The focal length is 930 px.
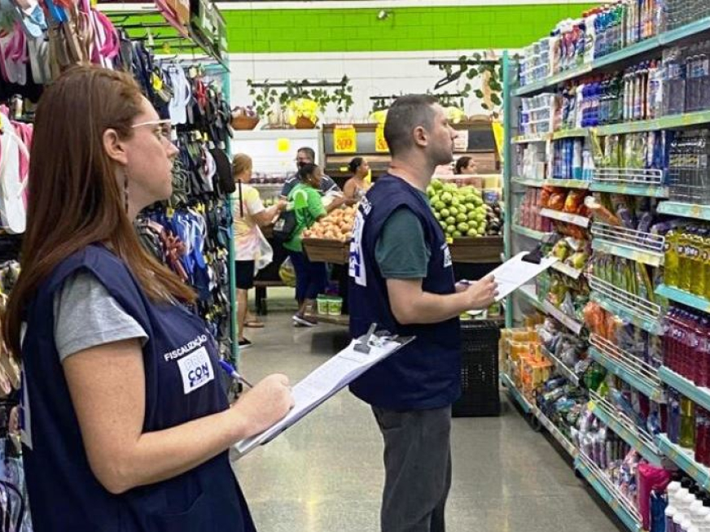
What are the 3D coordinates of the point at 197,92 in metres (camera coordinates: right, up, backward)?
(-0.91, 1.01, -5.36)

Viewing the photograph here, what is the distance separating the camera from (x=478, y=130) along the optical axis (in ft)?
39.9

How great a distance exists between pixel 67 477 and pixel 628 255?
2.99 metres

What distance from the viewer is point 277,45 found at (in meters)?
16.0

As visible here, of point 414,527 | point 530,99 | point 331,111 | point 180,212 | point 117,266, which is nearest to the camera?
point 117,266

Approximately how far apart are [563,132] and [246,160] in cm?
389

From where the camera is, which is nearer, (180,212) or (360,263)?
(360,263)

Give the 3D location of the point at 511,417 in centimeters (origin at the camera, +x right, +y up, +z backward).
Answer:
(104, -101, -619)

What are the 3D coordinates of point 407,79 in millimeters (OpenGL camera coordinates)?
(897, 3194, -15875)

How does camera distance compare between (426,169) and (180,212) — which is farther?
(180,212)

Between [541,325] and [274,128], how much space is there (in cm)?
756

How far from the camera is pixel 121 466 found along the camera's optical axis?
55.8 inches

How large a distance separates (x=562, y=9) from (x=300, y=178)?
319 inches

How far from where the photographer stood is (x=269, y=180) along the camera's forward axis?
1266 centimetres

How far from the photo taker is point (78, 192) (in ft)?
4.82

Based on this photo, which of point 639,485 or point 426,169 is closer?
point 426,169

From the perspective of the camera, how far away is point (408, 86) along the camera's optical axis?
1585 cm

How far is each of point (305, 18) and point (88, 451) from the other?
601 inches

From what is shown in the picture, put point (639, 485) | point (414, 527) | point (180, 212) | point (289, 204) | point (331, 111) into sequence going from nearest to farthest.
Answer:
point (414, 527)
point (639, 485)
point (180, 212)
point (289, 204)
point (331, 111)

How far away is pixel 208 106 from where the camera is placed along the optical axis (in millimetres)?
5612

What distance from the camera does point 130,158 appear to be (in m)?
1.53

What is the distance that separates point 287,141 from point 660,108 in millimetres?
9549

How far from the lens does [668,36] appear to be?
11.5 feet
